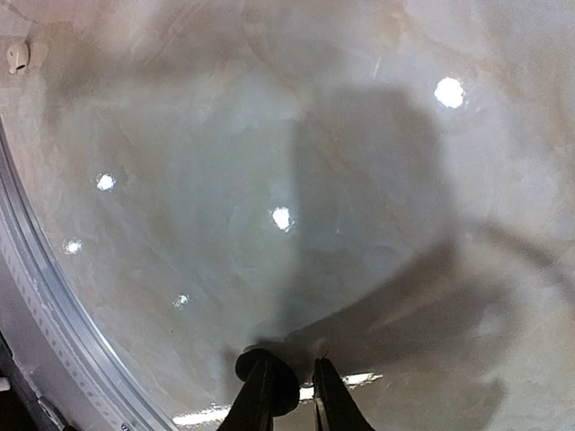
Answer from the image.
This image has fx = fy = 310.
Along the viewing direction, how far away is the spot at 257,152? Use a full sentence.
The z-distance from the camera to the spot at 257,152 is 8.4 cm.
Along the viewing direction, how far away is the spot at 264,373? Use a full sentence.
The z-distance from the camera to the spot at 264,373 is 8.1 cm.
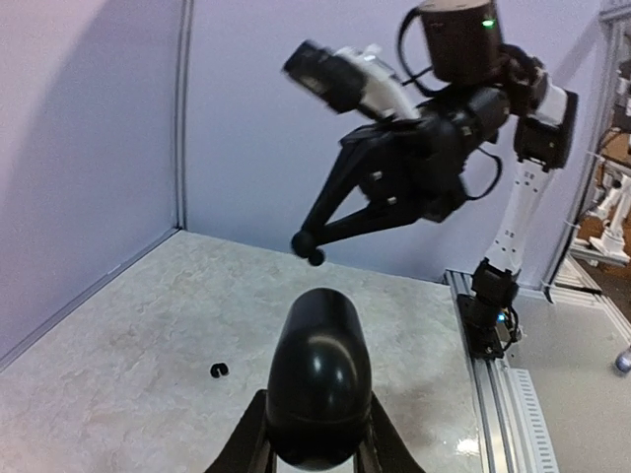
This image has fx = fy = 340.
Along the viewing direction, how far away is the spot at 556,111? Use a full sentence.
The z-distance from the camera to the spot at 556,111 is 37.0 cm.
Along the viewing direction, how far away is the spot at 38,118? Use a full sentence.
The z-distance from the camera to the spot at 38,118 is 39.6 cm.
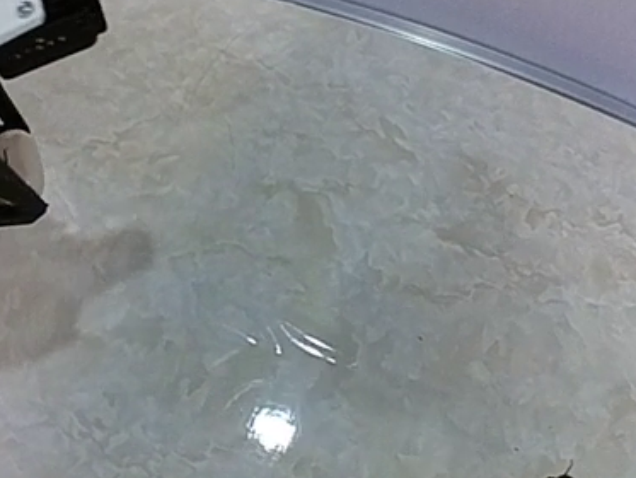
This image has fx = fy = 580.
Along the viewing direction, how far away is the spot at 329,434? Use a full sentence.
The z-distance from the camera to the spot at 329,434 is 35.0 cm.
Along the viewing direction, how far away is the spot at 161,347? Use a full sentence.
The z-distance from the camera to the spot at 161,347 is 36.8 cm.
